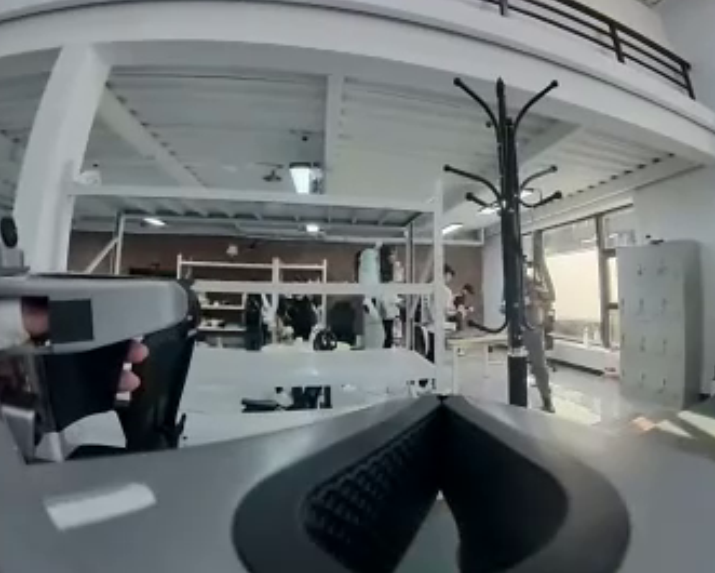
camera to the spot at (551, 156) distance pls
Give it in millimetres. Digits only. 2784
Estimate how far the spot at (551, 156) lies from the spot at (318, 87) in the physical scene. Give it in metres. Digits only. 2.400
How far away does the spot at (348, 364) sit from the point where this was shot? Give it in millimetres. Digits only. 1746
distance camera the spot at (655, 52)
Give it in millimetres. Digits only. 1842
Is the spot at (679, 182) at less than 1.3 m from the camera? no
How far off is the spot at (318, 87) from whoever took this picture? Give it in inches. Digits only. 85.7
